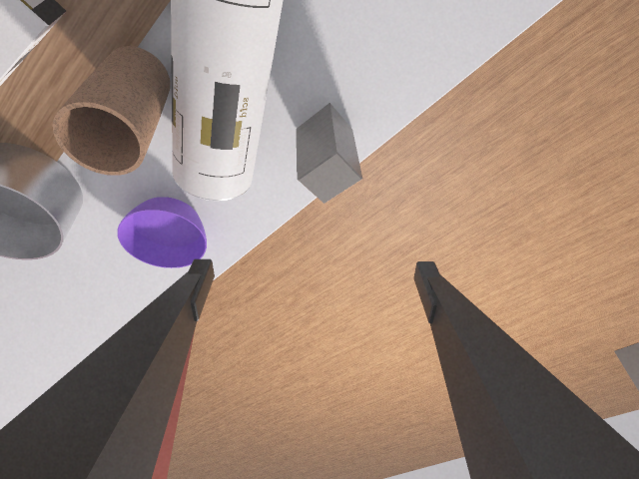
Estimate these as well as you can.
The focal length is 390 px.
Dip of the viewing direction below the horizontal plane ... 43°
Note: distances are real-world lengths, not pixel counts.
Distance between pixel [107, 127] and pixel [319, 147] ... 126 mm
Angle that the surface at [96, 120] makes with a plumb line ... 2°
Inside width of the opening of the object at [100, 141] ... 37 mm
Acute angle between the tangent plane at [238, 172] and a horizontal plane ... 39°
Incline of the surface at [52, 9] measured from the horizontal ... 90°
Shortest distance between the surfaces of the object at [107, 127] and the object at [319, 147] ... 84 mm
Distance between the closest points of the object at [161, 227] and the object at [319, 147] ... 107 mm
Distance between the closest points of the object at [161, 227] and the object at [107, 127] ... 72 mm
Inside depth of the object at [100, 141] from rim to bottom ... 67 mm
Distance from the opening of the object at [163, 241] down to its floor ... 19 mm
